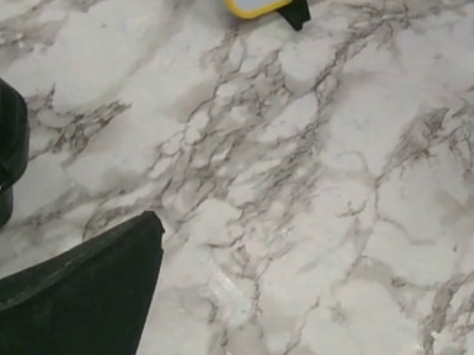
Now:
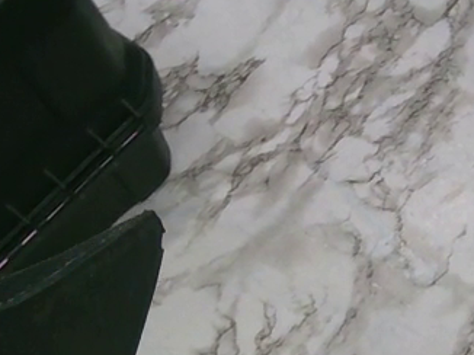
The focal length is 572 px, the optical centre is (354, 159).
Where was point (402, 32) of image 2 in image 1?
[272, 99]
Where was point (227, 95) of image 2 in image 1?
[85, 138]
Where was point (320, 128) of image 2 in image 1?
[184, 186]
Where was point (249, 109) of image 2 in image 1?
[109, 157]
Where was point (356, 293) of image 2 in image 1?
out of view
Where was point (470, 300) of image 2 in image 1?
out of view
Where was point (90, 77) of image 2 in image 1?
out of view
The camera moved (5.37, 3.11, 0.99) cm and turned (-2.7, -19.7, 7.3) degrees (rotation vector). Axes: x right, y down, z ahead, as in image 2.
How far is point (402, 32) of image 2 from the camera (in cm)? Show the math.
In image 1: (272, 99)
Lens distortion: small
Without the rotation = (272, 99) rotated by (2.7, 19.7, -7.3) degrees = (461, 69)
Parallax in x = 461 - 402 = 59 px
Pixels from centre = 461 - 354 = 107 px
Depth = (focal length * move right - pixels from centre * move ahead) / parallax = (572 * 5.37 - 107 * 0.99) / 59 = (3071.64 - 105.93) / 59 = 2965.71 / 59 = 50.3 cm
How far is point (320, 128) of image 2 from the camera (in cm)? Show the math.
In image 1: (184, 186)
Lens distortion: small
Without the rotation = (184, 186) rotated by (2.7, 19.7, -7.3) degrees = (388, 167)
Parallax in x = 388 - 320 = 68 px
Pixels from centre = 388 - 354 = 34 px
Depth = (focal length * move right - pixels from centre * move ahead) / parallax = (572 * 5.37 - 34 * 0.99) / 68 = (3071.64 - 33.66) / 68 = 3037.98 / 68 = 44.7 cm
